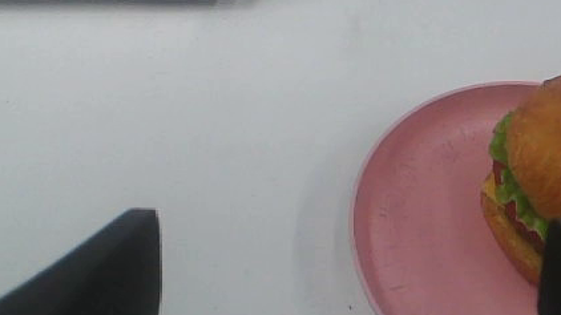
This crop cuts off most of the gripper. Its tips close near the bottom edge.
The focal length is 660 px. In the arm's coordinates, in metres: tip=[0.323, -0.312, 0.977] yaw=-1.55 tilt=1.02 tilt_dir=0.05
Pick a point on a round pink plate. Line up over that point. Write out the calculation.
Round pink plate: at (431, 246)
Going straight down, the gripper lands: below the picture
Gap right in the picture ≈ 0.034 m
Gap up in the picture ≈ 0.122 m
Picture right, in the arm's axes = (cos(yaw), sin(yaw)) = (cos(-1.55), sin(-1.55)) = (0.021, -1.000)
Picture up, in the arm's axes = (-sin(yaw), cos(yaw)) = (1.000, 0.021)
Move = gap right * picture right + gap up * picture up = 0.034 * (0.021, -1.000) + 0.122 * (1.000, 0.021) = (0.123, -0.031) m
New position = tip + move = (0.323, -0.312) + (0.123, -0.031) = (0.446, -0.343) m
Distance to move = sqrt(0.123^2 + (-0.031)^2) = 0.127 m
Lined up to begin with (within 0.02 m)? 0.127 >= 0.02, so no
